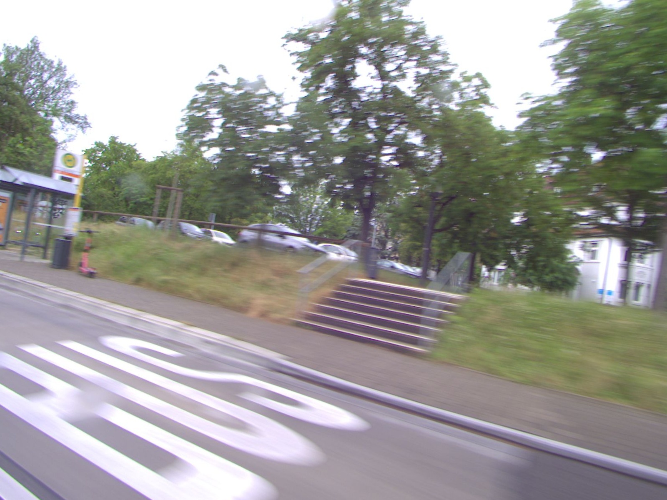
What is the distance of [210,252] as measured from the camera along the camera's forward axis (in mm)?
12052

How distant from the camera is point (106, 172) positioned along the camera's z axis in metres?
55.0

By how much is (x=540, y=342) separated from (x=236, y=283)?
21.9 feet

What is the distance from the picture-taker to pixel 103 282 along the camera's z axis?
10528mm

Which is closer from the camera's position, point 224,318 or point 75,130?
point 224,318

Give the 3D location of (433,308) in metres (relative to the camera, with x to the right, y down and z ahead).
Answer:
(1.98, 1.12, 8.12)

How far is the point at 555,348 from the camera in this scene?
22.5 feet

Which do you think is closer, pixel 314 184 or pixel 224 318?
pixel 224 318

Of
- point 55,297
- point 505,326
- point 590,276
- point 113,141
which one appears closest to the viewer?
point 505,326

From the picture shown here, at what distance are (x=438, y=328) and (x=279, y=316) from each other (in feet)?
10.2

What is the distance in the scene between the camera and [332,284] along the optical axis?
9.36m

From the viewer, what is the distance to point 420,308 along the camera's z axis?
324 inches

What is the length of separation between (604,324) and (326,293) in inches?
211

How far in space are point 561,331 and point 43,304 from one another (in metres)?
9.48

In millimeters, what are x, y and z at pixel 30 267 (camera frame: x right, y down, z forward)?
(-8524, 480, 11585)

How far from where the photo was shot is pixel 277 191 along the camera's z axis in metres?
11.0

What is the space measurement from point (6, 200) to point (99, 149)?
158 ft

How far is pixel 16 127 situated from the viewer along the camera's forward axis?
24682 millimetres

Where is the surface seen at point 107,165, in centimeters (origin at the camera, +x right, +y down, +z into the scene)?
(-3269, -1177, 5994)

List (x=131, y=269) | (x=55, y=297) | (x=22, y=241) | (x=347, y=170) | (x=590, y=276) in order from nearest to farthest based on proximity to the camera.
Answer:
(x=55, y=297), (x=131, y=269), (x=347, y=170), (x=22, y=241), (x=590, y=276)

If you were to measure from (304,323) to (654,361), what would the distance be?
5902 mm

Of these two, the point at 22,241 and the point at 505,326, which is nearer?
the point at 505,326

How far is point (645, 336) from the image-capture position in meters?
7.14
